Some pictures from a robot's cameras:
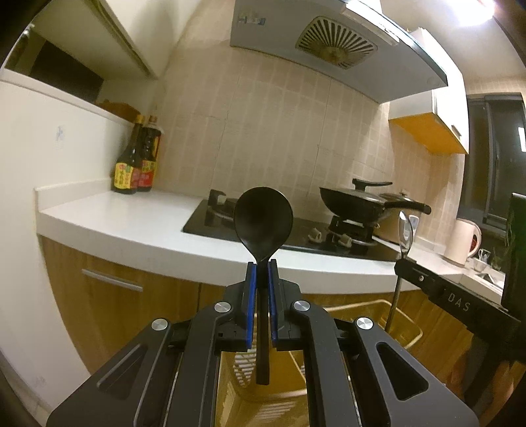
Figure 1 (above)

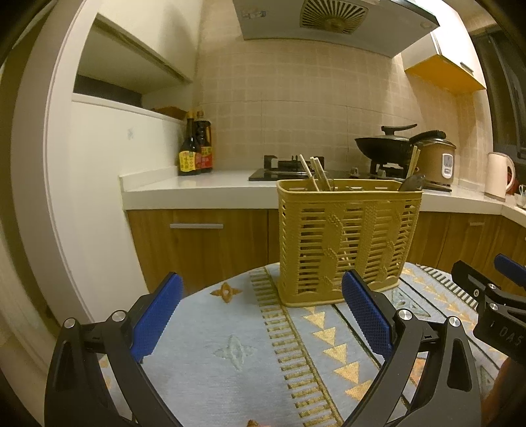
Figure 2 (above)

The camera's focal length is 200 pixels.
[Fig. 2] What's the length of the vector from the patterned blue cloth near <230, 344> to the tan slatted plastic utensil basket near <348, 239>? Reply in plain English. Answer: The vector from the patterned blue cloth near <230, 344> to the tan slatted plastic utensil basket near <348, 239> has a length of 17.2 cm.
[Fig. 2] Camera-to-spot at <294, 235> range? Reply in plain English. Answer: The spot at <294, 235> sits 20.7 cm from the camera.
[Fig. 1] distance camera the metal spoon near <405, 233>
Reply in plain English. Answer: The image puts the metal spoon near <405, 233> at a depth of 18.2 cm.
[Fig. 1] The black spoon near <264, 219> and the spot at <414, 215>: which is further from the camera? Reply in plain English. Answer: Comparing the black spoon near <264, 219> with the spot at <414, 215>, the object at greater depth is the spot at <414, 215>.
